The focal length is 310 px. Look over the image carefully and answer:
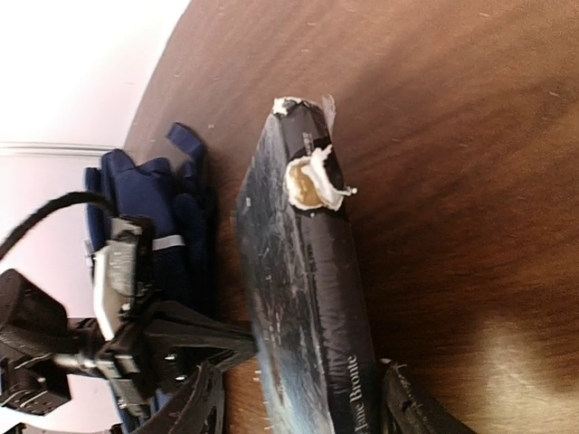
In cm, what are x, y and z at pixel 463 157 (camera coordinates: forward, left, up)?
(12.0, -7.5, 2.5)

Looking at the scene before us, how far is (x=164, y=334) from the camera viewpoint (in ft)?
0.632

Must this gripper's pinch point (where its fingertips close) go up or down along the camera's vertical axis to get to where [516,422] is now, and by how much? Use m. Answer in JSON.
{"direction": "down", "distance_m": 0.039}

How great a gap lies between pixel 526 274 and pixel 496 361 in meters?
0.041

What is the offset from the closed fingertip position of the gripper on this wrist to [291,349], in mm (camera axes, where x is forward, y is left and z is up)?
(10, 2, 7)

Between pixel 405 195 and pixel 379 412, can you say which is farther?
pixel 405 195

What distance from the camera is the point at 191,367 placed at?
0.211 m

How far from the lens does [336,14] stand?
6.86 inches

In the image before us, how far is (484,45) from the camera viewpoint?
106 mm

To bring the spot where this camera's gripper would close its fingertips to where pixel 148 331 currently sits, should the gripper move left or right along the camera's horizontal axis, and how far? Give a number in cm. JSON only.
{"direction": "left", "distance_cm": 10.5}

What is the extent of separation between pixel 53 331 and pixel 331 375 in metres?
0.227

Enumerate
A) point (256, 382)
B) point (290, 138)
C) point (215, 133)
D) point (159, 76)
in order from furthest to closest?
point (159, 76)
point (215, 133)
point (256, 382)
point (290, 138)

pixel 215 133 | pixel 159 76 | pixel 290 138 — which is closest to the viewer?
pixel 290 138

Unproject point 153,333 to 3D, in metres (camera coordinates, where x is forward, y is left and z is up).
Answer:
(0.191, 0.100, -0.084)

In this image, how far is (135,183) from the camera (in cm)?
28.7

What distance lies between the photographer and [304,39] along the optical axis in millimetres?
199

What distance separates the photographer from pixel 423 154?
0.444ft

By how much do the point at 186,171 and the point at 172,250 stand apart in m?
0.084

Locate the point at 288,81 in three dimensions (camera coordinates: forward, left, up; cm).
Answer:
(21.3, 0.4, 9.9)

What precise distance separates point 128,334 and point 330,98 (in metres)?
0.211

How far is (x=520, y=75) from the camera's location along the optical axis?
95 mm

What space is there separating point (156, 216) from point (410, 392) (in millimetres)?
267

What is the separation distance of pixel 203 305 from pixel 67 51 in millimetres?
562

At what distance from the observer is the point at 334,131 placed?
0.592 ft

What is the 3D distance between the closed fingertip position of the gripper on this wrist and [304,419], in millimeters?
22

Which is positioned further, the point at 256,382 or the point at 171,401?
the point at 256,382

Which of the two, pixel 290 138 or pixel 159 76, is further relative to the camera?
pixel 159 76
